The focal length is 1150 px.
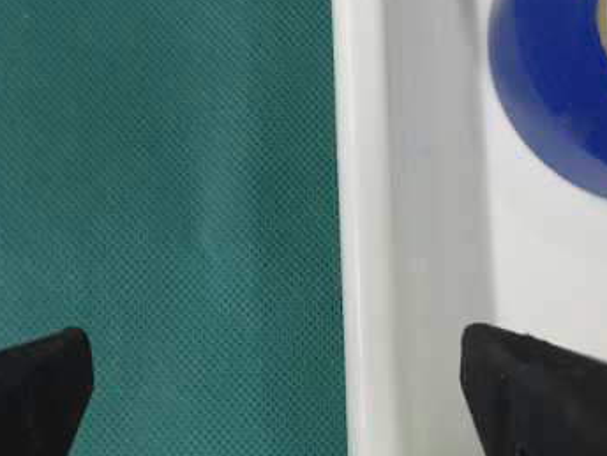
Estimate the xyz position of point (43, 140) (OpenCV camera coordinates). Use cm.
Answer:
(-5.7, -1.9, 25.3)

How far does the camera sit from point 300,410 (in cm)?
24.7

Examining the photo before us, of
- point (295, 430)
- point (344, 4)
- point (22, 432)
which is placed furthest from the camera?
point (295, 430)

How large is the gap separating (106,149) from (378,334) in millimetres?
82

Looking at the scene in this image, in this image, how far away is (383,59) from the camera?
22.6 centimetres

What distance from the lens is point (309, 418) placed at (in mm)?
247

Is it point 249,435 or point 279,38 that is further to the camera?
point 279,38

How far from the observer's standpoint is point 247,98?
26.1 cm

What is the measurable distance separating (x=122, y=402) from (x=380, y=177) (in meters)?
0.075

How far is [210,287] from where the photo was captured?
25.1 centimetres

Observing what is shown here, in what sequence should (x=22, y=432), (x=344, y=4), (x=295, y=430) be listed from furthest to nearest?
(x=295, y=430), (x=344, y=4), (x=22, y=432)

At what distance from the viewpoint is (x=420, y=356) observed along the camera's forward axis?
25.1 centimetres

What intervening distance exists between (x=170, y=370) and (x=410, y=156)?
0.236ft

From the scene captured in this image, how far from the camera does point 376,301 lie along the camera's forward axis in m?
0.211

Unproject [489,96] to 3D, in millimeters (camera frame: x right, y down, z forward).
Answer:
(43, -30, 267)

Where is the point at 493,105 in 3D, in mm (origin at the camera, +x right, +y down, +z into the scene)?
(43, -28, 267)

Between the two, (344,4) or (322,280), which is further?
(322,280)

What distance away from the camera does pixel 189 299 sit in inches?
9.82

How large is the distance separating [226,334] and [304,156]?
0.044 meters

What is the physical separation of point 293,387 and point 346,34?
76 mm

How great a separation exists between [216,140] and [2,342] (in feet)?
0.211

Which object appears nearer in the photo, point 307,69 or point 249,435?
point 249,435

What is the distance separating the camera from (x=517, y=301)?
257 mm
